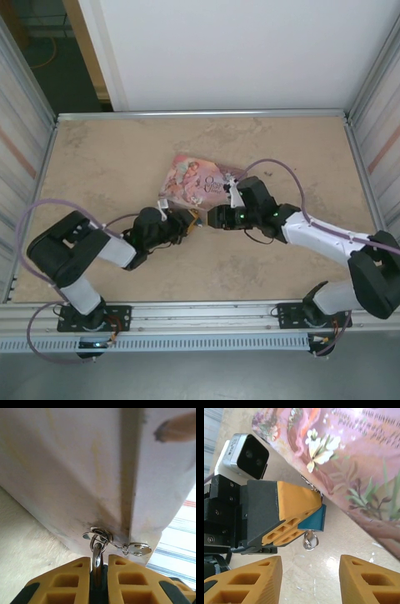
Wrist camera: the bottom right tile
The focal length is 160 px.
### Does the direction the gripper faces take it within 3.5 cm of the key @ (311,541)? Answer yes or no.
yes

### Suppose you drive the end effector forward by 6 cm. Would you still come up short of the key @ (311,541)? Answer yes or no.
no

